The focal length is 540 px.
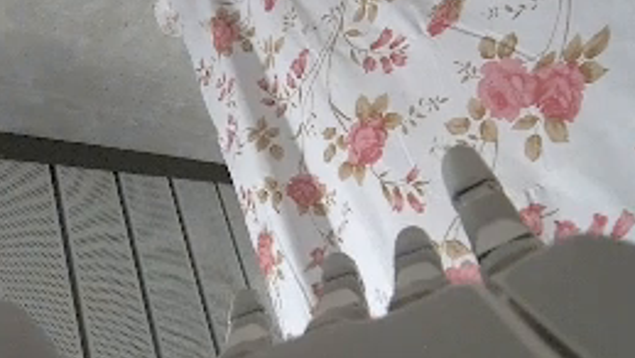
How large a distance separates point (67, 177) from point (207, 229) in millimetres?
469

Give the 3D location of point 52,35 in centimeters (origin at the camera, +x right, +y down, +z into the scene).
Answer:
(-60.1, -29.7, 117.4)

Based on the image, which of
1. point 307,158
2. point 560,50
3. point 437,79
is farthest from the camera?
point 307,158

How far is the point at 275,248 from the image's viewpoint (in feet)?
2.319

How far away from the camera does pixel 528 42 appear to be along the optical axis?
0.556m

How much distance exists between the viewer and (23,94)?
4.209 feet

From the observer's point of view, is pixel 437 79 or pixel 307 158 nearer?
pixel 437 79

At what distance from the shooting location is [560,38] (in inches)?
21.16

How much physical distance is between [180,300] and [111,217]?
0.293 m

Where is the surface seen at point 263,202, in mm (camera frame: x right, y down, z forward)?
(-77, 30, 732)

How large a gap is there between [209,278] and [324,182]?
40.75 inches

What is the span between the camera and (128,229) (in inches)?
59.45

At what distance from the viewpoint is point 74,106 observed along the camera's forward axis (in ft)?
4.559

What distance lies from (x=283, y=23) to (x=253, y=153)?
17.4 centimetres

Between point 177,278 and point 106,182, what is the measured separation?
0.331 metres

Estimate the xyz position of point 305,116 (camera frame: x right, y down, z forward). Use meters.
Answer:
(-0.021, -0.075, 0.726)

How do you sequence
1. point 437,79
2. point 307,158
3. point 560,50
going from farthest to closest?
point 307,158, point 437,79, point 560,50

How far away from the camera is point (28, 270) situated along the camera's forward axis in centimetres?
123.6

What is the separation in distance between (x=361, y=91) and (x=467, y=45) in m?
0.129

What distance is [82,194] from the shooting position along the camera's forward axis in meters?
1.452

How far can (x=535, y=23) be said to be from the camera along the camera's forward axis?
554 millimetres
